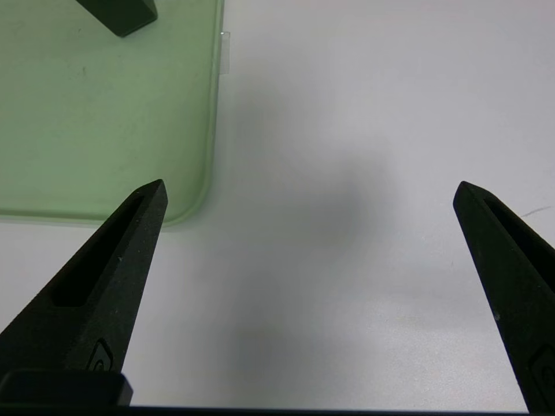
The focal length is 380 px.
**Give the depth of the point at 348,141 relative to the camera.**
24.3 centimetres

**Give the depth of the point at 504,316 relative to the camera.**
9.0 centimetres

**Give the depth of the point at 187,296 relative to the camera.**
25.2 centimetres

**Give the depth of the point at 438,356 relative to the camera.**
22.2 centimetres

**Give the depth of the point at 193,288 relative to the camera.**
25.1 centimetres

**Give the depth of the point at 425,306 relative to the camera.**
22.6 centimetres

